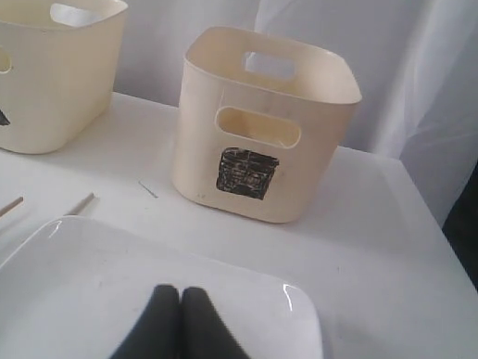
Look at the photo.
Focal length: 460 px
If each half of the frame held a separate inventory, which half's inventory, left or right, would be missing the plate at pixel (46, 320)? Answer: right
Panning which way, right or left, would be sensible if you want the plate at pixel (46, 320) centred in the shot? Answer: left
